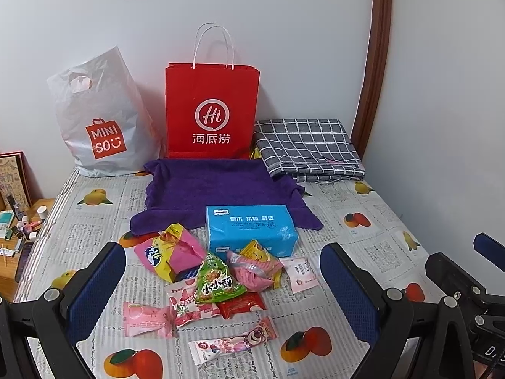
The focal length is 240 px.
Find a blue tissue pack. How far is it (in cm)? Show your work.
Location: (250, 231)
Endpoints: (207, 232), (297, 231)
Size in pixels = √((297 - 207)² + (232 - 231)²) = 90 px
Real size ≈ 15.6 cm
Distance from the camera = focal length · real size / size in pixels = 240 · 15.6 / 90 = 41.6 cm
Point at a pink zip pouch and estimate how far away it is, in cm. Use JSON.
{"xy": [250, 275], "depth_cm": 31.1}
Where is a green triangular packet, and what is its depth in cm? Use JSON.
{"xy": [220, 281], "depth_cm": 29.7}
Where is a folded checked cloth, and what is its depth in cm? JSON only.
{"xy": [307, 149], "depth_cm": 67.5}
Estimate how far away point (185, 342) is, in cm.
26.4
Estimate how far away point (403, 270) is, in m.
0.363
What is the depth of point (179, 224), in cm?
41.8
